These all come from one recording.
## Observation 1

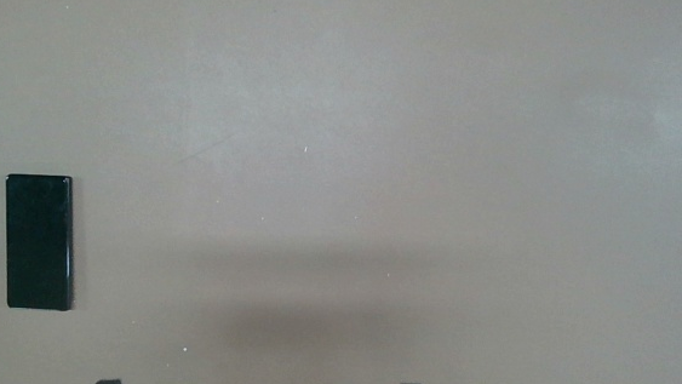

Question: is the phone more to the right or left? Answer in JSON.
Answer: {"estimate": "left"}

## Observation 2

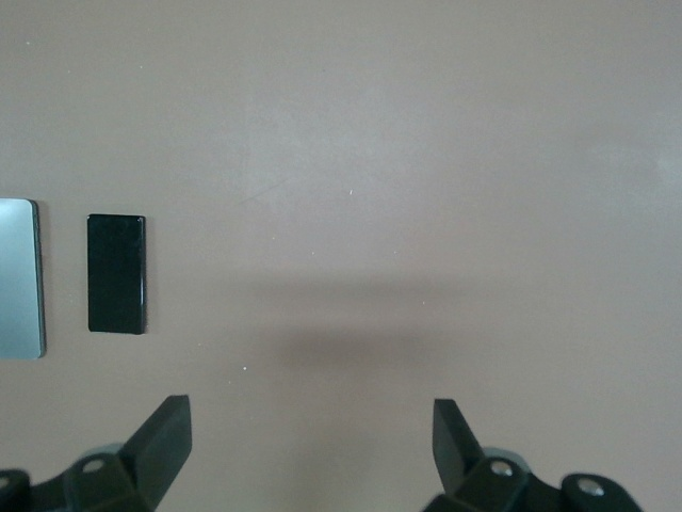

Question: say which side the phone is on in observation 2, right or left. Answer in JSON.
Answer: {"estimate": "left"}

